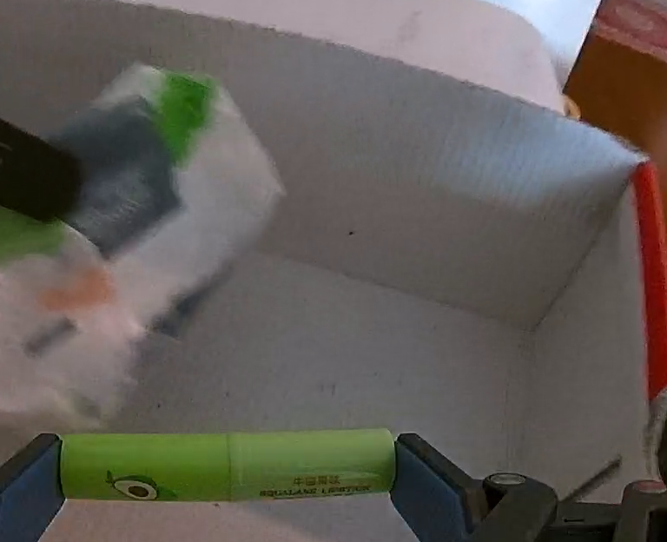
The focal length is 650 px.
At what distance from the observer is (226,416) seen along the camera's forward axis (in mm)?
233

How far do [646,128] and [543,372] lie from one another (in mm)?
1851

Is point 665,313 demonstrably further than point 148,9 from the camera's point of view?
No

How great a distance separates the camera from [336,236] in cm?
28.8

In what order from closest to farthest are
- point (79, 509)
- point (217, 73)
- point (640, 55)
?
point (79, 509) < point (217, 73) < point (640, 55)

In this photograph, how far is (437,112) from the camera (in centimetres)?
23.2

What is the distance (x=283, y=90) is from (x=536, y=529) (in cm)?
19.6

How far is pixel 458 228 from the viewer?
0.266 m

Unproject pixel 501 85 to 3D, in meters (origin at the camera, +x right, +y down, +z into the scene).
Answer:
(0.113, -0.120, 0.406)

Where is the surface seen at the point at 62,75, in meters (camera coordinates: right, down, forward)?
(-0.112, -0.084, 0.249)

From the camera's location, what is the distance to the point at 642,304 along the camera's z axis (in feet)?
0.609

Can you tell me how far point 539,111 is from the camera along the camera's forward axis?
0.220 metres

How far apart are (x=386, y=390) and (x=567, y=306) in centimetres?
8.2

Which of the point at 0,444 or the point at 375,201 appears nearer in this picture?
the point at 0,444

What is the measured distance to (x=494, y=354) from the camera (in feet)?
0.895

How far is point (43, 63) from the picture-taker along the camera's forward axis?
0.808 ft

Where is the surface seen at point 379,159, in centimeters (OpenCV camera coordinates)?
(1.9, -4.4, 25.4)

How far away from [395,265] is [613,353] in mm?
118

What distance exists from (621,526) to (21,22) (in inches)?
10.42

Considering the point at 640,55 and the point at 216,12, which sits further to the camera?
the point at 640,55

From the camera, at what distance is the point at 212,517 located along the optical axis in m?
0.207

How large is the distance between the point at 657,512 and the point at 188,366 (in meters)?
0.194

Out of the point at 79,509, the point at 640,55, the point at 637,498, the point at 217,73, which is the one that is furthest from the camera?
the point at 640,55
